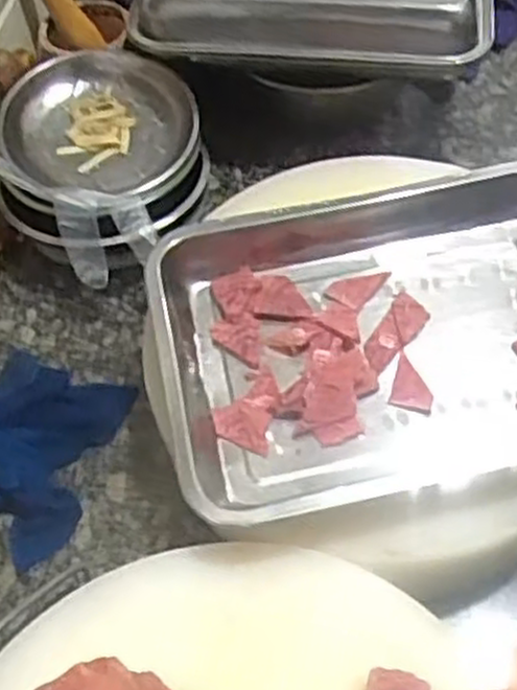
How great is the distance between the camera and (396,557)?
21.32 inches

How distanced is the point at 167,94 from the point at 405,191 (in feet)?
0.93

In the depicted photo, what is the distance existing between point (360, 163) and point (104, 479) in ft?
1.17

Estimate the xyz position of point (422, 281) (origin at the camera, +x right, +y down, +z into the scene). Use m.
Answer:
(0.133, -0.051, 0.665)

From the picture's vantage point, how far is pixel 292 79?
82.2 centimetres

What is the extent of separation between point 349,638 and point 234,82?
1.974ft

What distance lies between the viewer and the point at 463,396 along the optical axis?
0.61 metres

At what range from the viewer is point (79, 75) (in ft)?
2.69

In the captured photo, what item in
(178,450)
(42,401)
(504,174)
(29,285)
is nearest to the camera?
(178,450)

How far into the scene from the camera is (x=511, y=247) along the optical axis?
680 millimetres

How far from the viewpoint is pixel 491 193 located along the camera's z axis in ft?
2.22

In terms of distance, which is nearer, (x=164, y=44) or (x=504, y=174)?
(x=504, y=174)

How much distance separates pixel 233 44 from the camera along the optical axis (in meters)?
0.78

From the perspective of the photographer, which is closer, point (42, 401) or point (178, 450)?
point (178, 450)

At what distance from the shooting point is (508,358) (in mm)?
623

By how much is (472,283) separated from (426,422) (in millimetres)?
136

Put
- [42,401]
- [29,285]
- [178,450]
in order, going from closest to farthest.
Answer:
[178,450] < [42,401] < [29,285]

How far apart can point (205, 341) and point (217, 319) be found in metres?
0.02

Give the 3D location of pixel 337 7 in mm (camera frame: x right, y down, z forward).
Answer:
(73, -308, 766)

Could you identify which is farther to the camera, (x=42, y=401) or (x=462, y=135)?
(x=462, y=135)

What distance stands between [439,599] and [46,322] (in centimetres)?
43.8

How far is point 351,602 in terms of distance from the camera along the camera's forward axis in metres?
0.53

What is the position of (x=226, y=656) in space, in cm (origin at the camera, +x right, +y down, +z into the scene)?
(-2.0, 19.5, 52.0)
